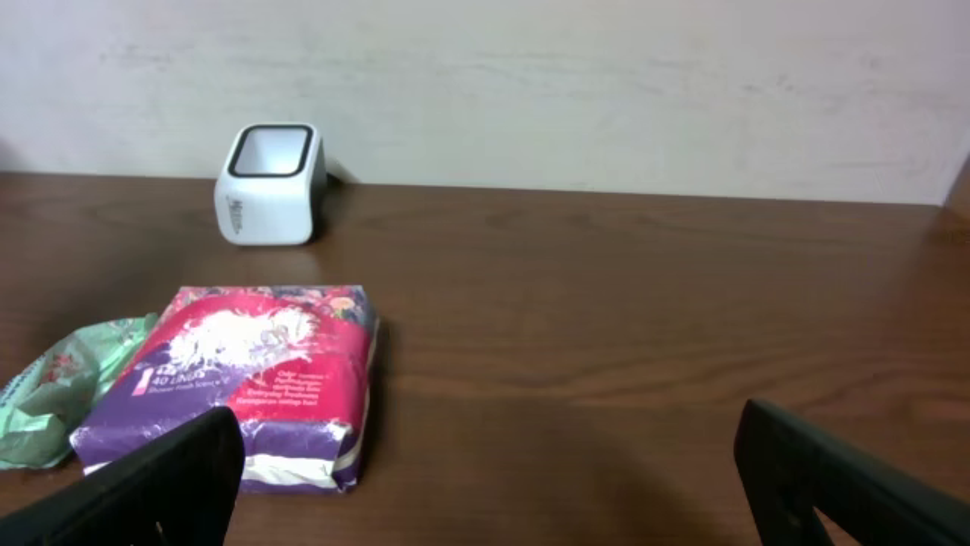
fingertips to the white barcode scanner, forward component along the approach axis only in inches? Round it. 15
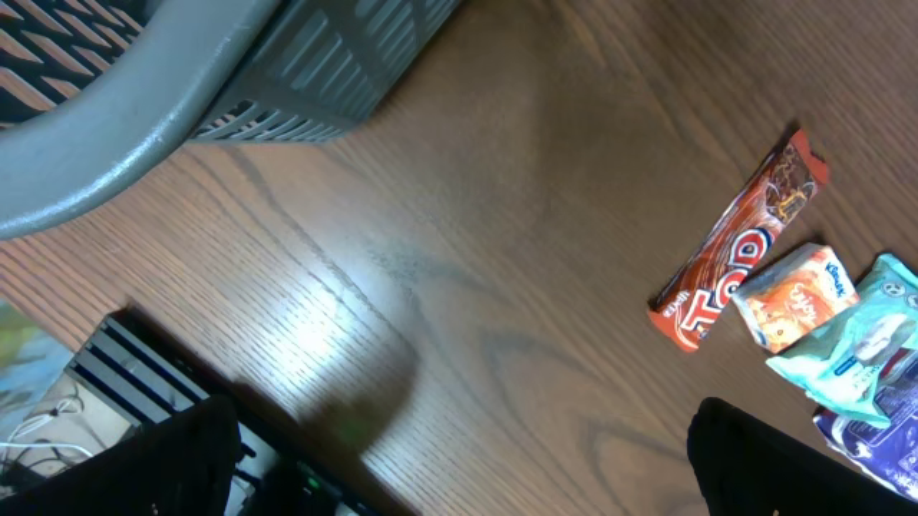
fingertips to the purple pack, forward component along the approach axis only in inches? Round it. 7
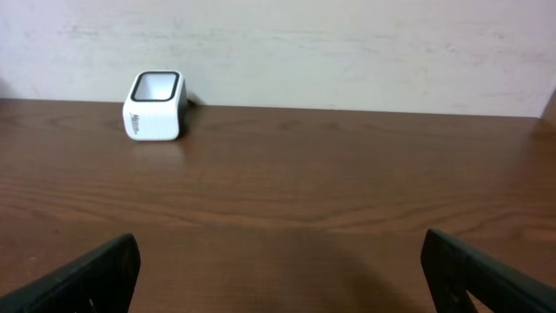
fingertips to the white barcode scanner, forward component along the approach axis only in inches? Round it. 15
